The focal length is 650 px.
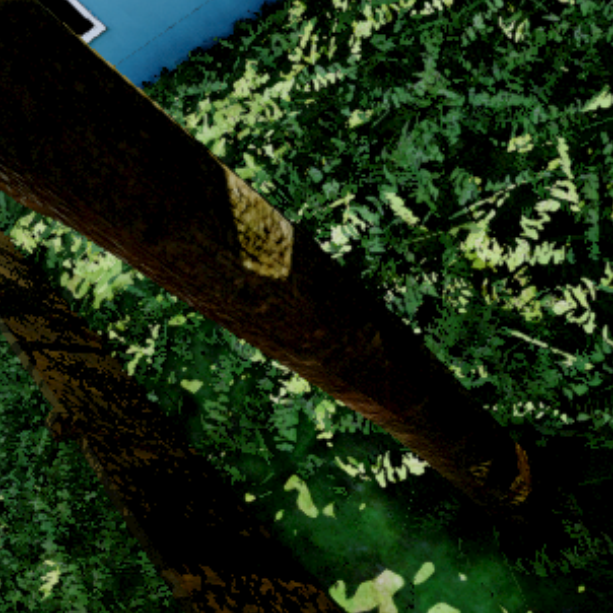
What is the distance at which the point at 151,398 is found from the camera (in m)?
8.98

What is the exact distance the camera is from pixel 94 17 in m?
11.0

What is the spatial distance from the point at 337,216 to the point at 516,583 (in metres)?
4.67

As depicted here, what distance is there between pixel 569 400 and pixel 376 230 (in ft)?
9.47

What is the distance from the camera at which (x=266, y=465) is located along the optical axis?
25.0 feet

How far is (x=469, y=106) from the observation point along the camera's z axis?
836 cm

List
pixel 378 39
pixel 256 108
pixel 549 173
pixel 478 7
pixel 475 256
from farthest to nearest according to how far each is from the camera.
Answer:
pixel 256 108, pixel 378 39, pixel 478 7, pixel 475 256, pixel 549 173

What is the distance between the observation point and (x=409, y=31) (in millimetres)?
9021

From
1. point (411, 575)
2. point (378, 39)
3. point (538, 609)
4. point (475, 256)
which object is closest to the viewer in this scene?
point (538, 609)

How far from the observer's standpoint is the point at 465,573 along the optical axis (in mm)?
6200

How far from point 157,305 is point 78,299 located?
218 cm

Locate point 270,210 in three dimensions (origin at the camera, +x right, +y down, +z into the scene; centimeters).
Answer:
(-12, -30, 199)

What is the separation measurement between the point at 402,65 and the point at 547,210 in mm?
3328

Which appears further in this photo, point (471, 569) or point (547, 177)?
point (547, 177)

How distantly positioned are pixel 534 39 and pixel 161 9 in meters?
6.32

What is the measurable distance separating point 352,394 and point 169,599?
18.7 ft

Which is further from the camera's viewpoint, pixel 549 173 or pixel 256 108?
pixel 256 108

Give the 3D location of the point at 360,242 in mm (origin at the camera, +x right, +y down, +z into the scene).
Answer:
(608, -815, 8410)

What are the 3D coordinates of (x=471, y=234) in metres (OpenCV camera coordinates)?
(1.73, -0.80, 7.48)

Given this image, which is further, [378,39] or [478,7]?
[378,39]

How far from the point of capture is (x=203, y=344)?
893 cm

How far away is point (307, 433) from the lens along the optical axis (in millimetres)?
7549

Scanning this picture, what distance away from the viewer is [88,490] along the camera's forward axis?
28.9ft
